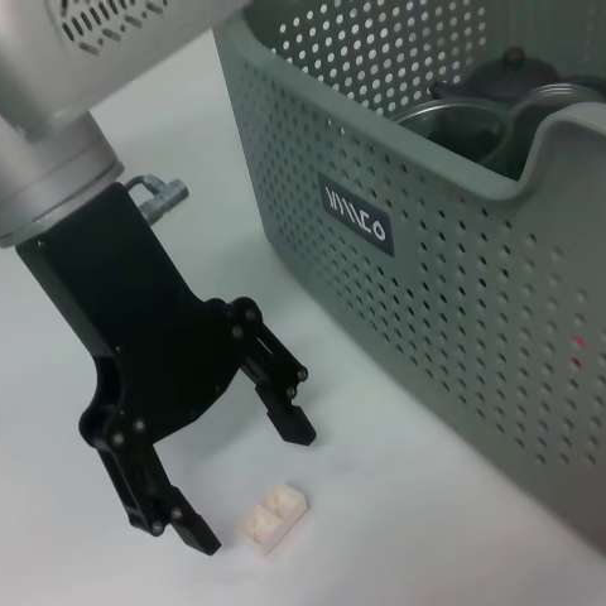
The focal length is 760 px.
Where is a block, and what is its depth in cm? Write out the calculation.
Pixel: (275, 515)
Edges: (252, 539), (300, 491)
Apparent size = √((300 - 252)² + (539 - 491)²) = 68 px
True size ≈ 3.0 cm
Distance from the camera = focal length · true size / apparent size = 760 · 3.0 / 68 = 33.5 cm
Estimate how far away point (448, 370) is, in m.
0.327
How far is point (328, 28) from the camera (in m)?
0.480
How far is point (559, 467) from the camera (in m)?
0.290
